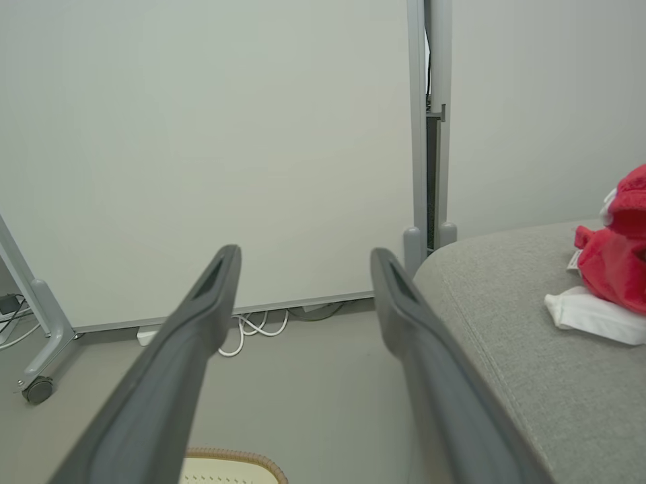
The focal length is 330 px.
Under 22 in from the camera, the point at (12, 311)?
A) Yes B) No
B) No
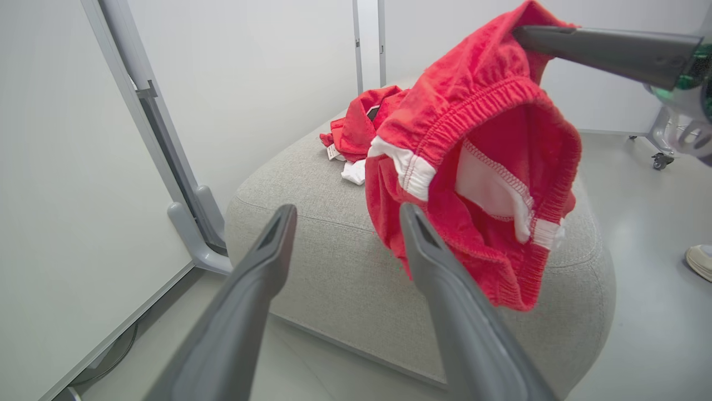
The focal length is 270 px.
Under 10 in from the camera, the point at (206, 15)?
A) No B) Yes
A) No
